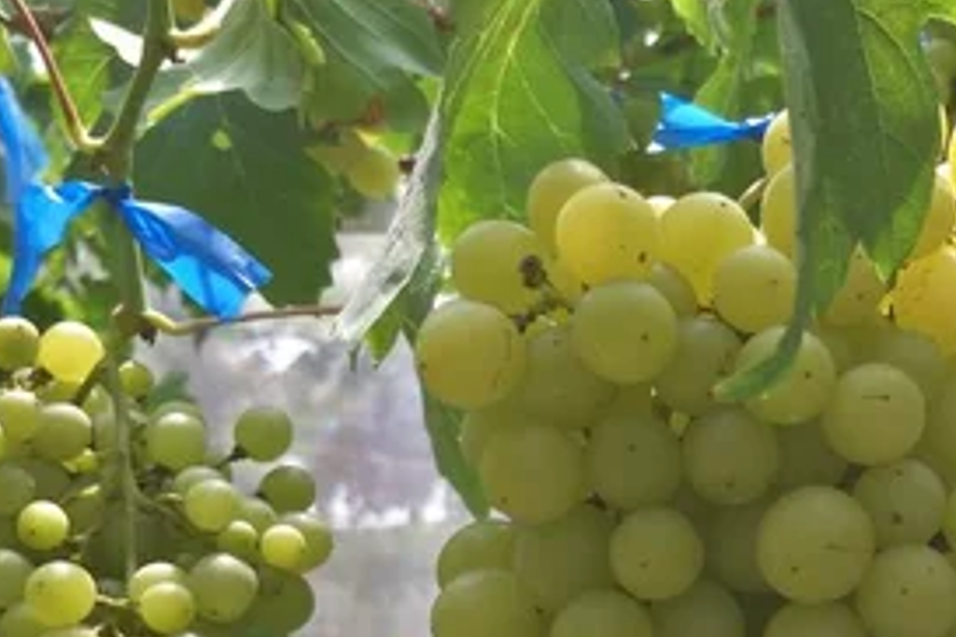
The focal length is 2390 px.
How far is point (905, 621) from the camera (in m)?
0.448
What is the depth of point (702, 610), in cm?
45.6
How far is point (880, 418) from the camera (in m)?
0.451
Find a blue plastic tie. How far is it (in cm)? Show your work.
Position in the image: (145, 222)
Edge pixels: (5, 169), (253, 292)
Size in the image = √((253 - 5)² + (292 - 169)²) = 277 px
Real size ≈ 6.9 cm
Distance from the camera = focal length × real size / size in the image = 2390 × 6.9 / 277 = 59.5 cm
